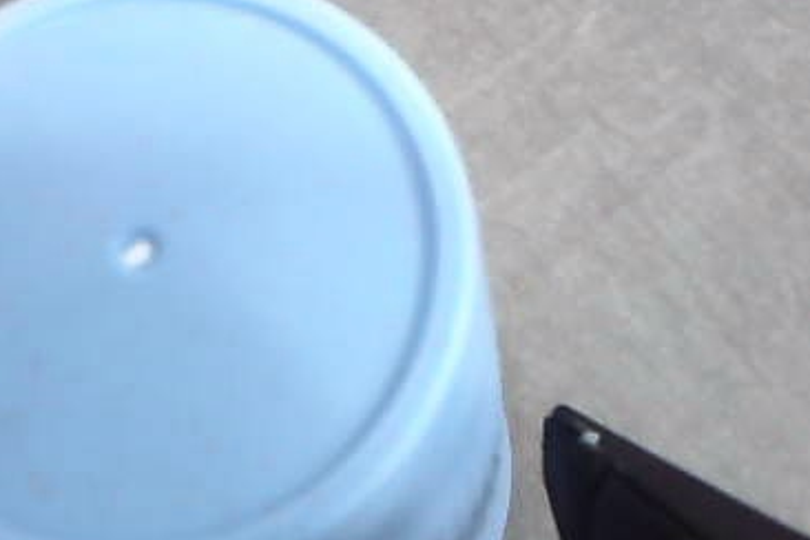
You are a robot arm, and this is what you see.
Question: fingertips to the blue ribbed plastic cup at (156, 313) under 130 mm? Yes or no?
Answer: Yes.

